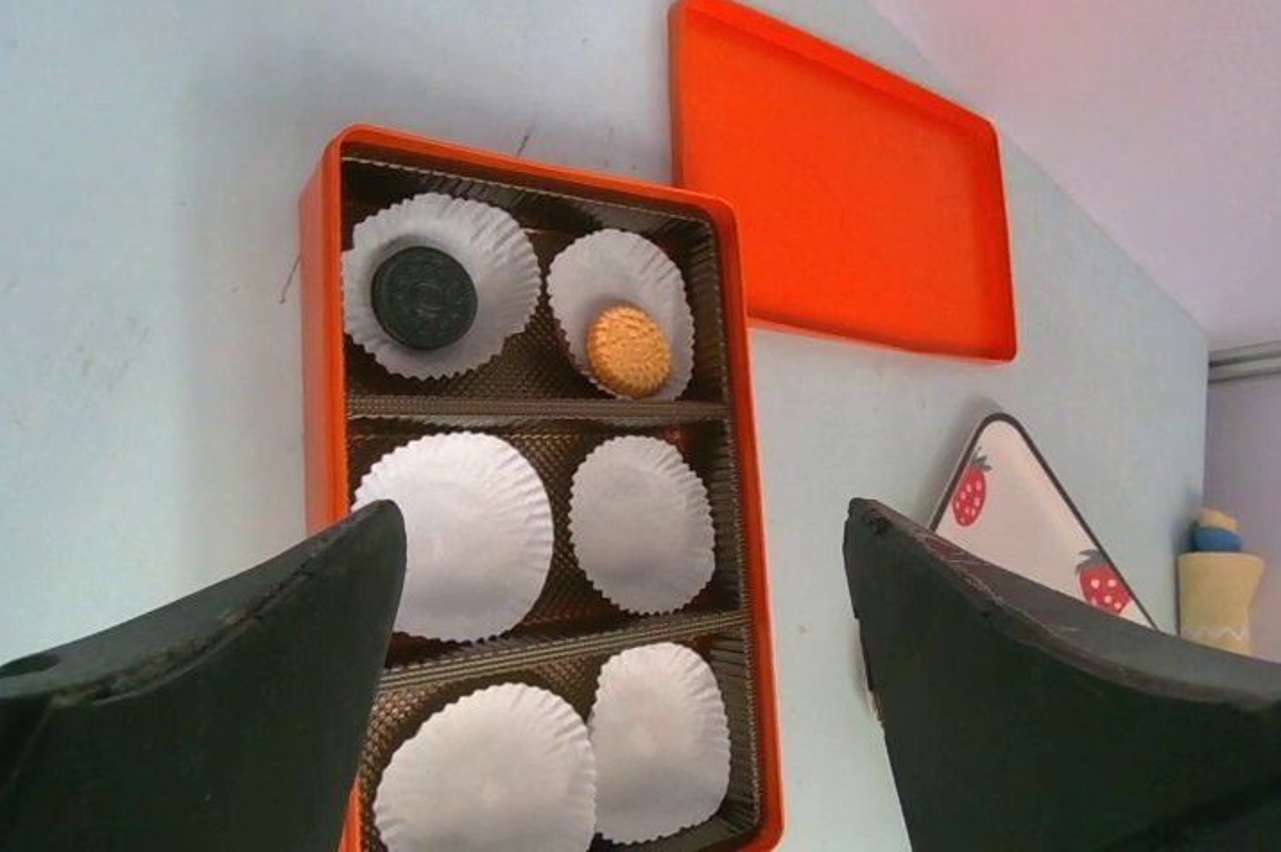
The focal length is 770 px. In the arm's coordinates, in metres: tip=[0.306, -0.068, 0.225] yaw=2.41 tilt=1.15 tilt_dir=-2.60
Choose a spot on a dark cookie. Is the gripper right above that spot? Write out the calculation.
Dark cookie: pixel (423, 287)
Going straight down, the gripper lands at: (350, 541)
Gap right in the picture ≈ 0.020 m
Gap up in the picture ≈ 0.111 m
Picture right, in the arm's axes = (cos(yaw), sin(yaw)) = (cos(2.41), sin(2.41)) = (-0.744, 0.668)
Picture up, in the arm's axes = (-sin(yaw), cos(yaw)) = (-0.668, -0.744)
Move = gap right × picture right + gap up × picture up = 0.020 × (-0.744, 0.668) + 0.111 × (-0.668, -0.744) = (-0.089, -0.069) m
Target = tip + move = (0.306, -0.068) + (-0.089, -0.069) = (0.217, -0.137) m
Distance to move = √((-0.089)² + (-0.069)²) = 0.113 m
Lined up (within 0.02 m)? 0.113 ≥ 0.02, so no
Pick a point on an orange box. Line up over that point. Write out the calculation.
Orange box: pixel (407, 154)
Going straight down, the gripper lands at: (350, 541)
Gap right in the picture ≈ 0.000 m
Gap up in the picture ≈ 0.154 m
Picture right, in the arm's axes = (cos(yaw), sin(yaw)) = (cos(2.41), sin(2.41)) = (-0.744, 0.668)
Picture up, in the arm's axes = (-sin(yaw), cos(yaw)) = (-0.668, -0.744)
Move = gap right × picture right + gap up × picture up = 0.000 × (-0.744, 0.668) + 0.154 × (-0.668, -0.744) = (-0.103, -0.115) m
Target = tip + move = (0.306, -0.068) + (-0.103, -0.115) = (0.203, -0.183) m
Distance to move = √((-0.103)² + (-0.115)²) = 0.154 m
Lined up to begin with (within 0.02 m)? 0.154 ≥ 0.02, so no
